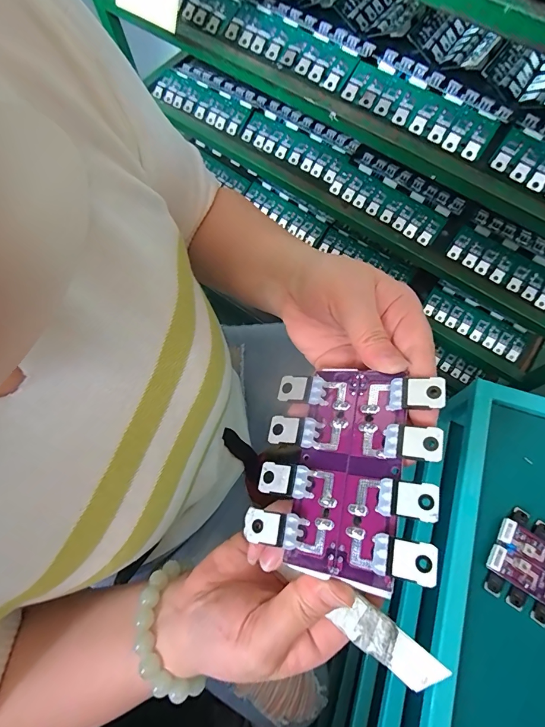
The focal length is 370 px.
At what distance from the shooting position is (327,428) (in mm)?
203

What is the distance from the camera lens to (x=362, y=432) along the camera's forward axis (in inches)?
7.56

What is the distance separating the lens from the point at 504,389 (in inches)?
16.66

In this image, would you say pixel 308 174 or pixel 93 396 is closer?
pixel 93 396

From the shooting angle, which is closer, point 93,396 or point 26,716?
point 93,396

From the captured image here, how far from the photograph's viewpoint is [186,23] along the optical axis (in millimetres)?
512

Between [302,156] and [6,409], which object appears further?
[302,156]

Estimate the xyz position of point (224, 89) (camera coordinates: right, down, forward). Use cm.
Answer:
(-8.2, -47.6, 66.6)

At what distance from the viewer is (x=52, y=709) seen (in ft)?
0.831

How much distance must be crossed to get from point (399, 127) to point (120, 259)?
1.270ft

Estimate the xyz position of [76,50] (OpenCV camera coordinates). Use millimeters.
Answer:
(-93, -150, 187)

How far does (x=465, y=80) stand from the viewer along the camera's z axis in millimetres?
458

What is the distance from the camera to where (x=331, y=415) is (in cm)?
20.5

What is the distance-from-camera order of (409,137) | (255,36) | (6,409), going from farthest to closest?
(255,36) > (409,137) > (6,409)

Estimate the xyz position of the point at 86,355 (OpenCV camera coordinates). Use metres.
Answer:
(-0.100, -0.003, 0.209)

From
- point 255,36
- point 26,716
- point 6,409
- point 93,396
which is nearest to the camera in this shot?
point 6,409

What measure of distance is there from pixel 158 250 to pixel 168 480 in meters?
0.153

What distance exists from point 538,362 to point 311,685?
0.621 m

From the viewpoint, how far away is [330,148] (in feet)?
1.977

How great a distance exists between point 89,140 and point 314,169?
0.470 m

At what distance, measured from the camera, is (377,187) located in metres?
0.568

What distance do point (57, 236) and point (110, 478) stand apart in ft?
0.455

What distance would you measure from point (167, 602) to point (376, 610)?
0.129 metres
